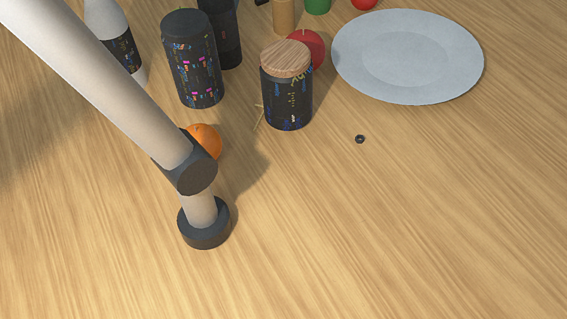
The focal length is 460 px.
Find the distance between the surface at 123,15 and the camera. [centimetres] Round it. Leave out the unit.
71

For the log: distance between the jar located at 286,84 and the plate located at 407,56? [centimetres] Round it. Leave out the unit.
29

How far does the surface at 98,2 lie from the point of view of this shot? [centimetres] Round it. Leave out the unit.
68

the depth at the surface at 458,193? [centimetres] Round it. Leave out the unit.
65

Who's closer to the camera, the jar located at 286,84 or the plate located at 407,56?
jar

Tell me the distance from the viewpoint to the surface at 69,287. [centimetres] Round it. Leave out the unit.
59

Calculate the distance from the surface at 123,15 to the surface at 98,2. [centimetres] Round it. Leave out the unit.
5

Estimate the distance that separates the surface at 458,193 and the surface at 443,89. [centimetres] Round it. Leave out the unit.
20

